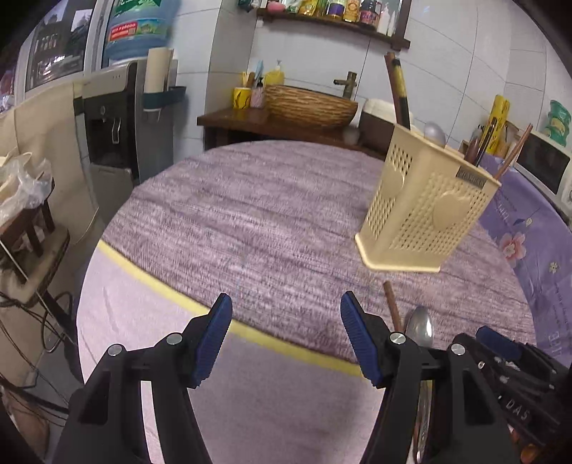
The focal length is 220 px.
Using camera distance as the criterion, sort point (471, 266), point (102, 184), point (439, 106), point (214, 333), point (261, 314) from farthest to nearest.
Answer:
point (439, 106), point (102, 184), point (471, 266), point (261, 314), point (214, 333)

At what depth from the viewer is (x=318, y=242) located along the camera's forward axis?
25.8 centimetres

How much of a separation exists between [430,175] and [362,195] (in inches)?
8.77

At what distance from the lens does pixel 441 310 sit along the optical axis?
0.207 meters

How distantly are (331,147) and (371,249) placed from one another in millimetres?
436

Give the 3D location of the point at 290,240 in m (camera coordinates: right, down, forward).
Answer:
(0.004, 0.001, 0.253)

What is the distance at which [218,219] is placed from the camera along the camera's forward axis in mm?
258

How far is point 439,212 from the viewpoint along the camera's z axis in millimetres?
184

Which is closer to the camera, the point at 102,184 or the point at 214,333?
the point at 214,333

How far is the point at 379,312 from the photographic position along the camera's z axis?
0.197m

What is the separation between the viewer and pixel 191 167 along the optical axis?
35.1 centimetres

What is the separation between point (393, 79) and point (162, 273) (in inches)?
11.62

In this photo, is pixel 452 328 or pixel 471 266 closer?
pixel 452 328

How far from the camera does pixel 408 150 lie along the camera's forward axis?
0.544ft

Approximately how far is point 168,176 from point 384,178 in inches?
12.66

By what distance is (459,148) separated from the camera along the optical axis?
35.66 inches

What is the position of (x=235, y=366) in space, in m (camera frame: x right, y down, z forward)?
(-0.038, 0.094, 0.140)
